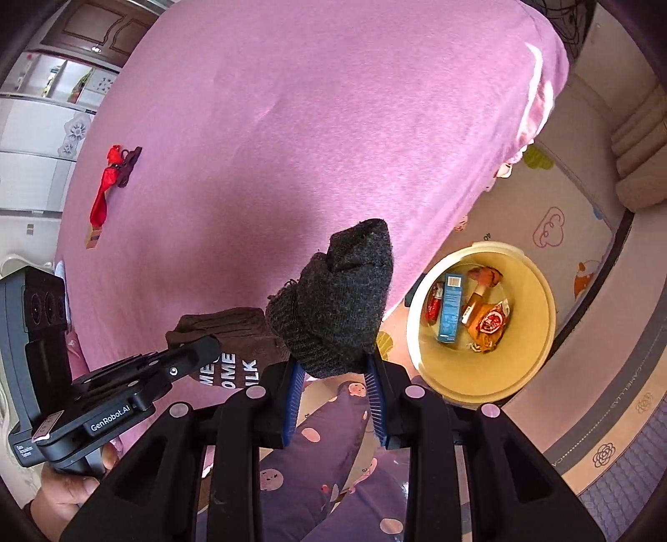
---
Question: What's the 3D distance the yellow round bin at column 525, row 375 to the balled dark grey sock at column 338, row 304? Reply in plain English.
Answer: My estimate is 46.2 centimeters.

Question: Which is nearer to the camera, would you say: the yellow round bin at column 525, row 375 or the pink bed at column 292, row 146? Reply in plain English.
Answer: The pink bed is closer to the camera.

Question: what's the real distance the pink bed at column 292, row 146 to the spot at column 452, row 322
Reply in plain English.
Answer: I get 56.6 centimeters.

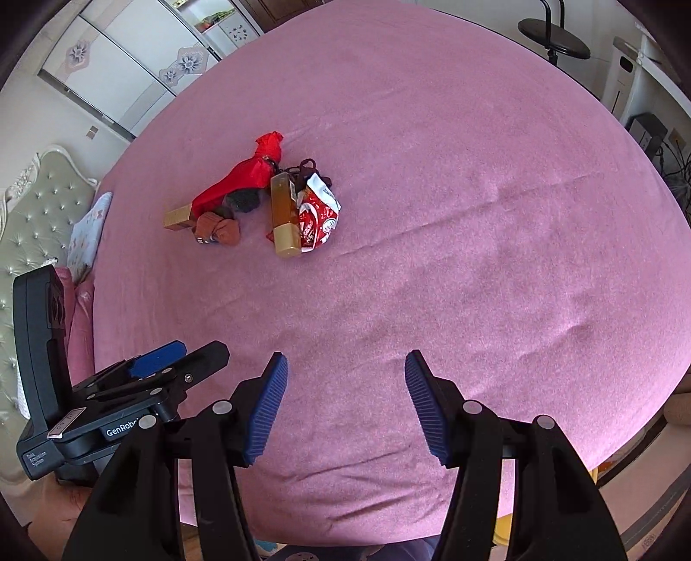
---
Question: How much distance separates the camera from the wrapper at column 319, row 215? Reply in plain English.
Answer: 31.5 centimeters from the camera.

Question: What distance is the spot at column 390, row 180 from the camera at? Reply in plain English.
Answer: Roughly 33.2 centimeters.

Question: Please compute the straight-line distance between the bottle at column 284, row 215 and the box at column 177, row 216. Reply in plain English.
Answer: Approximately 32.0 centimeters.

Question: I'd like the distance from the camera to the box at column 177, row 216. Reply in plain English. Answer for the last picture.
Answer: About 46.8 centimeters.

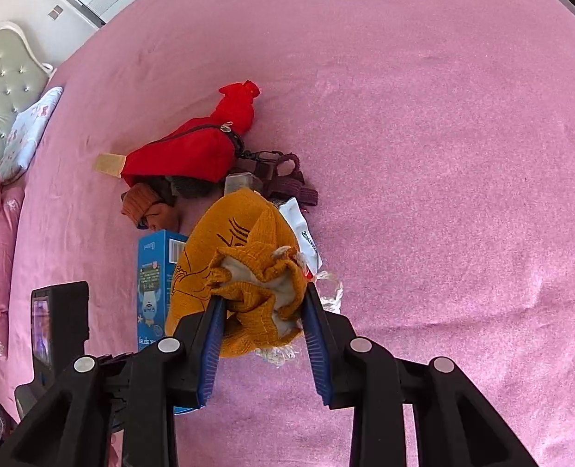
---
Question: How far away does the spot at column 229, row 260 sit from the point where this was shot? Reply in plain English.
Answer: The depth is 10.9 centimeters.

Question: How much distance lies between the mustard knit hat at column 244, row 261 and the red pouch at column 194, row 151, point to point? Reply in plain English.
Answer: Estimated: 20.4 centimeters.

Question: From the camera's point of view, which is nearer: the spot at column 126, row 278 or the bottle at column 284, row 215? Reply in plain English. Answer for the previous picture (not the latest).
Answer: The bottle at column 284, row 215 is closer.

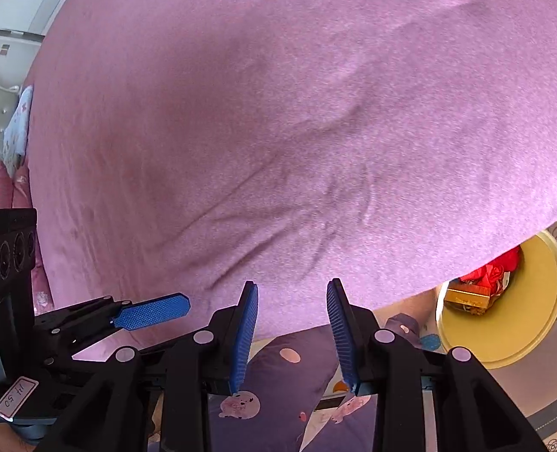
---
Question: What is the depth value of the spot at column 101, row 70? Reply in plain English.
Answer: I'd say 35.9 centimeters.

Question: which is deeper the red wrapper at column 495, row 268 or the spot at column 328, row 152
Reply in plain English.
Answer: That would be the red wrapper at column 495, row 268.

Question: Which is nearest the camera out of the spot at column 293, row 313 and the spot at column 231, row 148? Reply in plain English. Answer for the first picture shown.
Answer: The spot at column 293, row 313.

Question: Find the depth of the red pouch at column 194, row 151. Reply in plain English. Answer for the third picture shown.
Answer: 26.8 centimeters from the camera.

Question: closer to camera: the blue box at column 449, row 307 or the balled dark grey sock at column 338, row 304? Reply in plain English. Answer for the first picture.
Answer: I'd say the balled dark grey sock.

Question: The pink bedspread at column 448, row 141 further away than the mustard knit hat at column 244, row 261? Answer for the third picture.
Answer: yes

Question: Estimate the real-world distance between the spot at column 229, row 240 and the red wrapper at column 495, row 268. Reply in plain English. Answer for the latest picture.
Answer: They're about 58.3 centimeters apart.

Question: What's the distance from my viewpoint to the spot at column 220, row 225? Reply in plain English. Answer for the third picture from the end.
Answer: 39.8 centimeters.

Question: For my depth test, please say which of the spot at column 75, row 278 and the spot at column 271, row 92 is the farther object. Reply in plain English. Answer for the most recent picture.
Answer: The spot at column 75, row 278.

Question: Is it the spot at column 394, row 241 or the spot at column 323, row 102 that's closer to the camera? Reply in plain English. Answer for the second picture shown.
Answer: Closer: the spot at column 394, row 241

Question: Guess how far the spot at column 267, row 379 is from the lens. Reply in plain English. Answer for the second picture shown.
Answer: 9.6 centimeters, roughly.

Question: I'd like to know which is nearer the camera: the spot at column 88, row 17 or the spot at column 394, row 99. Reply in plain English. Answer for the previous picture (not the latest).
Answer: The spot at column 394, row 99, by the look of it.

